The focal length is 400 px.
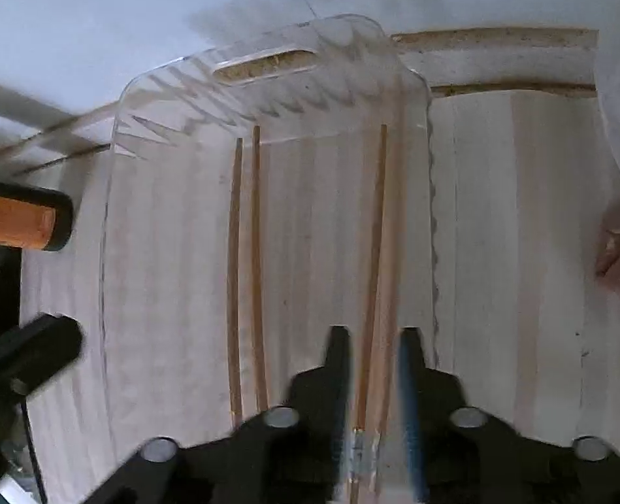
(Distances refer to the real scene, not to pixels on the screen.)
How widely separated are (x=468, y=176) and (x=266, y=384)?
180 mm

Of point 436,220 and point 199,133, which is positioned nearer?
point 436,220

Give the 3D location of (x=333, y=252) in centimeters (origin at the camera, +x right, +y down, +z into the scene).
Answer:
(1.4, 0.0, 24.2)

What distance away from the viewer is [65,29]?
173 mm

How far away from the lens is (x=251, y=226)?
26.5cm

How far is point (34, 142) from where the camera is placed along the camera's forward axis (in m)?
0.339

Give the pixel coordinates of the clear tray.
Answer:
[271,68]

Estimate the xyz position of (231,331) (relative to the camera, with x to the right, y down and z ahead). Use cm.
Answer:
(-5.4, 5.3, 26.7)

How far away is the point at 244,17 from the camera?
7.01 inches

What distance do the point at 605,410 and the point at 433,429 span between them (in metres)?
0.176

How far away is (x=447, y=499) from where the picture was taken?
67 mm

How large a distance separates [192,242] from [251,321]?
7.5 cm

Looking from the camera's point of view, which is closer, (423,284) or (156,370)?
(423,284)

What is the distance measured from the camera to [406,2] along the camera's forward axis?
0.512 ft

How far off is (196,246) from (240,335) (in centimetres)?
7.2

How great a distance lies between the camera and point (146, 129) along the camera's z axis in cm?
30.1

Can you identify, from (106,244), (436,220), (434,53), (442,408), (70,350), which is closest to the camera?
(442,408)

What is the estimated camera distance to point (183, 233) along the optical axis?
11.44 inches
